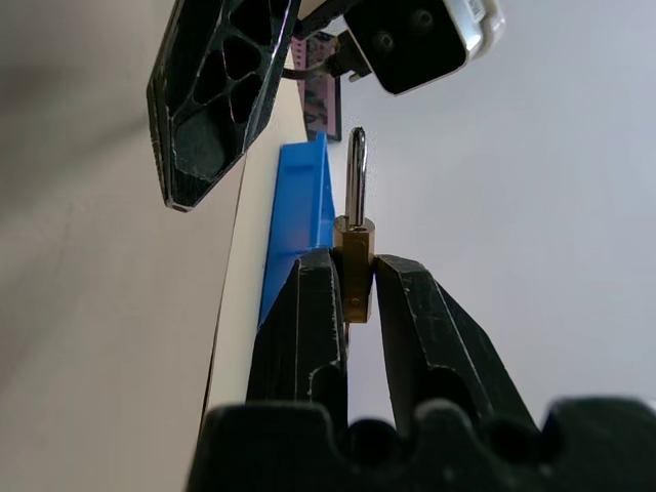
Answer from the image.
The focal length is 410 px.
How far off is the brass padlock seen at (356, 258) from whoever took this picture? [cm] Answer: 10
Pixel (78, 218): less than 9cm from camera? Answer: no
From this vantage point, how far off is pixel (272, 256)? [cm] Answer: 46
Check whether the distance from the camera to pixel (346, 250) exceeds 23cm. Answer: no
